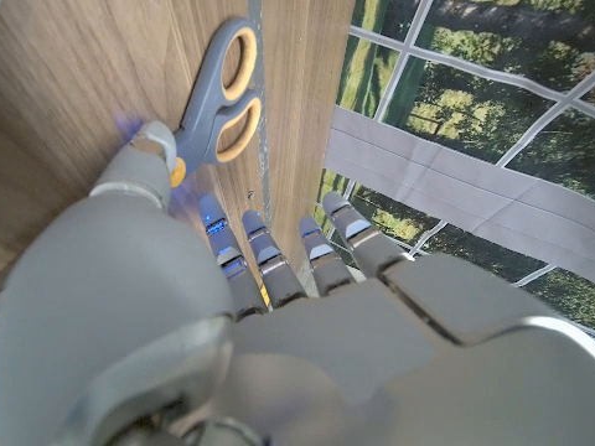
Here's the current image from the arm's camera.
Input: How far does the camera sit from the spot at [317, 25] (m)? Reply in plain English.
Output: The z-distance from the camera to the spot at [317, 25] is 0.307 metres.
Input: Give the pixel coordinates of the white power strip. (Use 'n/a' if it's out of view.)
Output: n/a
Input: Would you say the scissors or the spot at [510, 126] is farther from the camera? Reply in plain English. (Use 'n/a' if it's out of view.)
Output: Seen from the camera, of the scissors and the spot at [510, 126] the further one is the spot at [510, 126].
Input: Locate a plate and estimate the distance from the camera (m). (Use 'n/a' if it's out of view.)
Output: n/a
